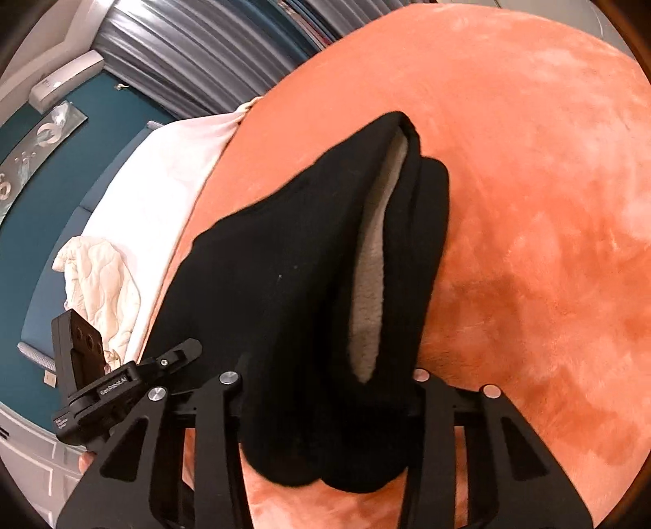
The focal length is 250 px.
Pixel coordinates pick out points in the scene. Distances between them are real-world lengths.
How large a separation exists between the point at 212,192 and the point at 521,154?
26.47 inches

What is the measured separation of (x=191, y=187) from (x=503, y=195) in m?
0.850

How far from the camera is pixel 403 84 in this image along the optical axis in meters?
0.261

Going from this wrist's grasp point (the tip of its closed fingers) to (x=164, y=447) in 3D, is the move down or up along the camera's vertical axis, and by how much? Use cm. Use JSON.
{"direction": "down", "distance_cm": 1.7}

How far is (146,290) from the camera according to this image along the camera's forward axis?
55.6 centimetres

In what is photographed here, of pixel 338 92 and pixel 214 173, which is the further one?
pixel 214 173

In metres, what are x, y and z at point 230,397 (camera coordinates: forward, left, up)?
(0.076, 0.034, -0.047)

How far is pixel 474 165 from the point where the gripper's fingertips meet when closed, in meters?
0.147

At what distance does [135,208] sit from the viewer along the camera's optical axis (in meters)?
0.632

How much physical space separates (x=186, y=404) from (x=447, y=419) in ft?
0.285

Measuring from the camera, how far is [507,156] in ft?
0.411

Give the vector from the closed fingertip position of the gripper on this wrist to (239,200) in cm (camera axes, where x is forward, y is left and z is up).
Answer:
(28.5, 15.2, 15.0)

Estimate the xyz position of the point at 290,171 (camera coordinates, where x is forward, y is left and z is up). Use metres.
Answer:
(0.327, 0.047, 0.128)

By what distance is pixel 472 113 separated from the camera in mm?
161

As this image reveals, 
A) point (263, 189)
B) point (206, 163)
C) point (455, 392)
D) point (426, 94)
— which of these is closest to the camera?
point (455, 392)

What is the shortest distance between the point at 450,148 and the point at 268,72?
6.003 feet

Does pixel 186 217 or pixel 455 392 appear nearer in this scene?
pixel 455 392

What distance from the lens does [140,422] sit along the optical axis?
53 mm

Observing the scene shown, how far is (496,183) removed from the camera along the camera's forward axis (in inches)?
4.91

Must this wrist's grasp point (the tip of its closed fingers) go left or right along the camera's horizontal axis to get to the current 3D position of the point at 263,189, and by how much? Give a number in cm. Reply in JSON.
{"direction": "left", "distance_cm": 9.6}

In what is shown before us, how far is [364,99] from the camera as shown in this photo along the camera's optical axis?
0.304m

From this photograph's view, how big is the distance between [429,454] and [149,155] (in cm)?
109.2

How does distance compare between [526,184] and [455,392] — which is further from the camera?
[526,184]

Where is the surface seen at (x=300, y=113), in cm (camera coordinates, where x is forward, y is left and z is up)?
(46.3, 5.3, 32.1)

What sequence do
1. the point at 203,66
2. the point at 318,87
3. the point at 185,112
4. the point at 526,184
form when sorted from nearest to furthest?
the point at 526,184 < the point at 318,87 < the point at 203,66 < the point at 185,112

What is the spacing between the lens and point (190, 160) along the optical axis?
783mm

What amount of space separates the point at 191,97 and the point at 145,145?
116.5 cm
